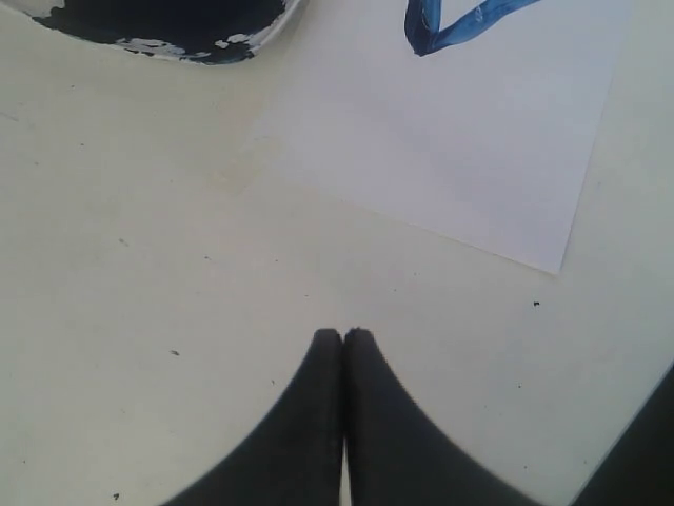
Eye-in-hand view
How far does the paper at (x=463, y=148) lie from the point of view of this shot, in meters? 0.333 meters
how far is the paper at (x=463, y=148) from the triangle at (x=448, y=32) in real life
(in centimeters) 8.5 centimeters
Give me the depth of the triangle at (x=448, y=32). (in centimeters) 35.4 centimeters
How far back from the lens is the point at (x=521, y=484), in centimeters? 27.6 centimeters
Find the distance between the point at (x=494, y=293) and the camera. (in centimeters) 30.7 centimeters
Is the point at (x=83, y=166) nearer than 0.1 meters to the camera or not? no
